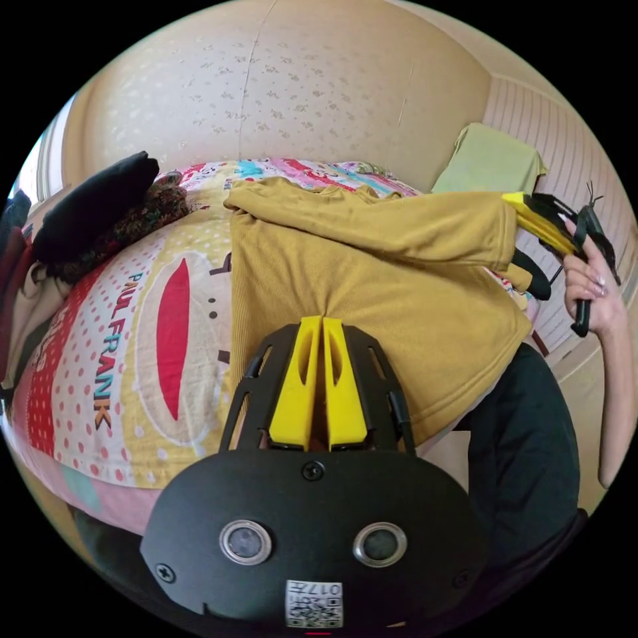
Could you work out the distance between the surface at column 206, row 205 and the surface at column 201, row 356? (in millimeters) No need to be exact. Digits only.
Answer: 374
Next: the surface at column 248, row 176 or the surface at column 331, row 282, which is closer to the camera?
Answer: surface at column 331, row 282
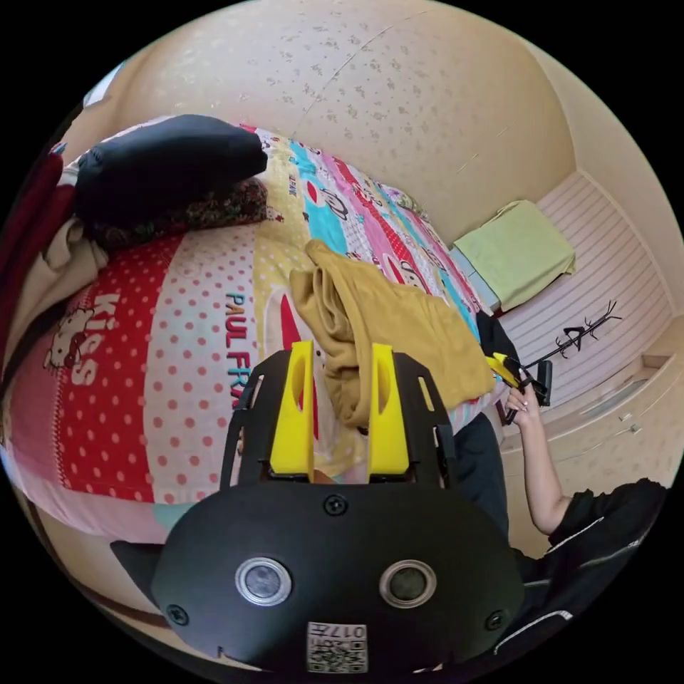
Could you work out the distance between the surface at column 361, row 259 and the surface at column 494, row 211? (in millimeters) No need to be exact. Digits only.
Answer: 2450
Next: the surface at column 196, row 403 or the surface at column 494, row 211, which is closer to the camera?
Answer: surface at column 196, row 403
